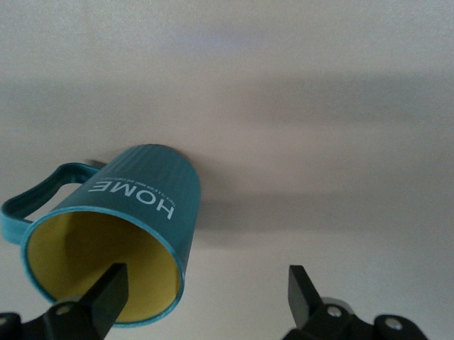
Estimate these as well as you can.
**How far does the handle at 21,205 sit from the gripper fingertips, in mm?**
116

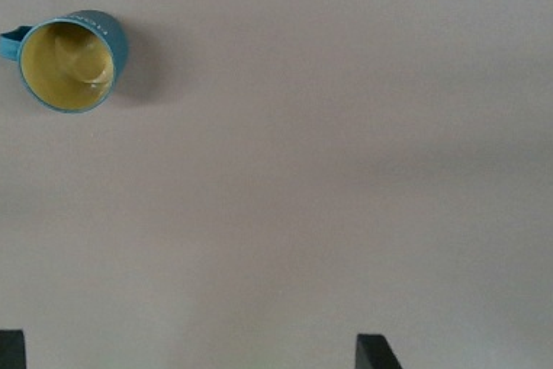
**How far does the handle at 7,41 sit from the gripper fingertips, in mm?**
393

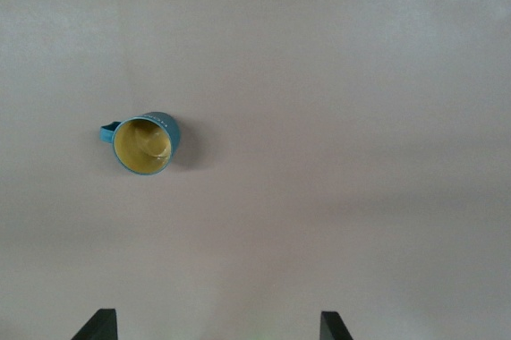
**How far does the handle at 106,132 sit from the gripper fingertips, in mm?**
392

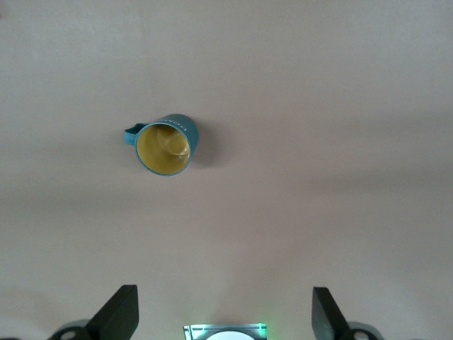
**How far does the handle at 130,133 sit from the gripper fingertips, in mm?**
350

